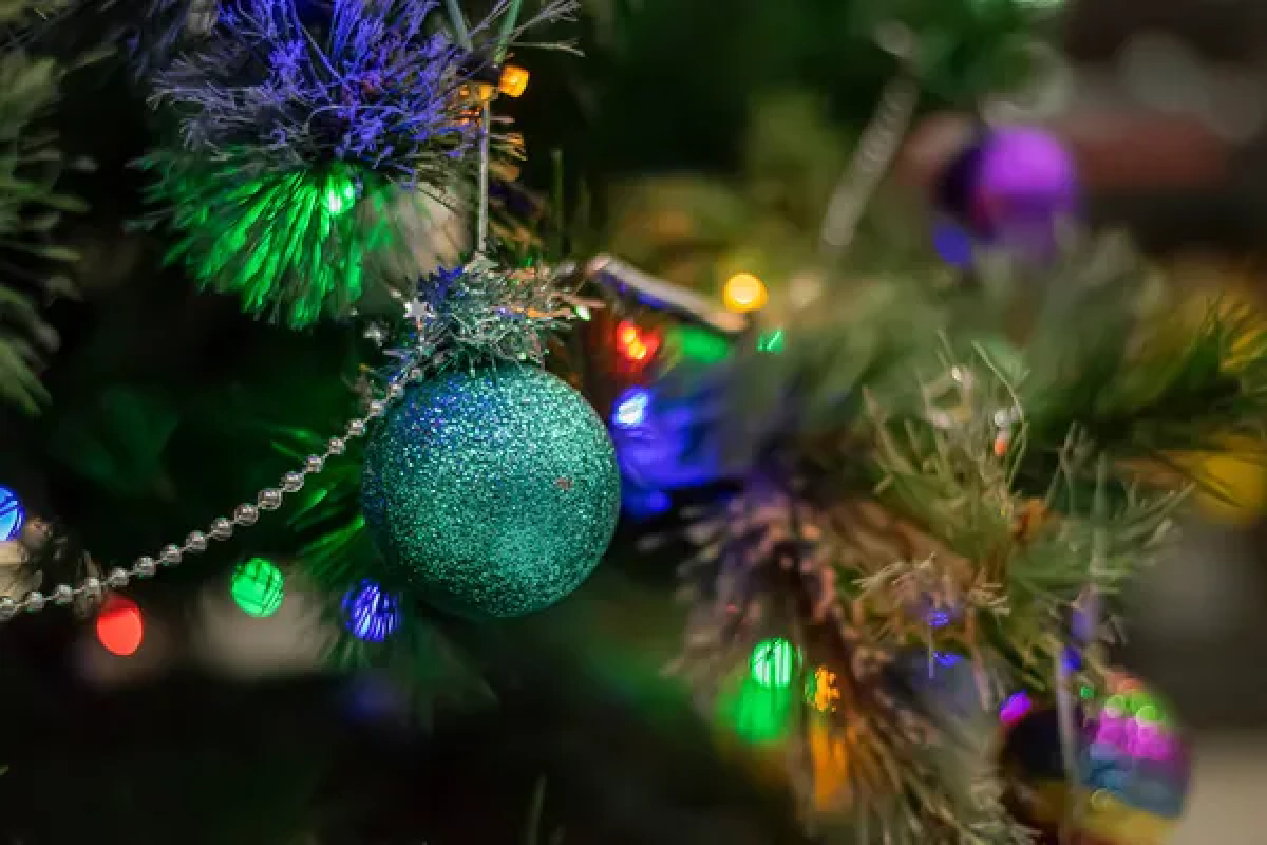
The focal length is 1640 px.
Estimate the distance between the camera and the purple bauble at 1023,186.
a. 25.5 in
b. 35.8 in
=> a
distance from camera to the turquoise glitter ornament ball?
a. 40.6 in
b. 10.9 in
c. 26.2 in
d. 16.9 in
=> d
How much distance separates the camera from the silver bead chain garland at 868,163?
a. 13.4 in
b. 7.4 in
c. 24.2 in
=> c
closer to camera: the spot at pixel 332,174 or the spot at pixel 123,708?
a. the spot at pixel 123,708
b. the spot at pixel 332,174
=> b
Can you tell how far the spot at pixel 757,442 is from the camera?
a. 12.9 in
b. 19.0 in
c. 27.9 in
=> b
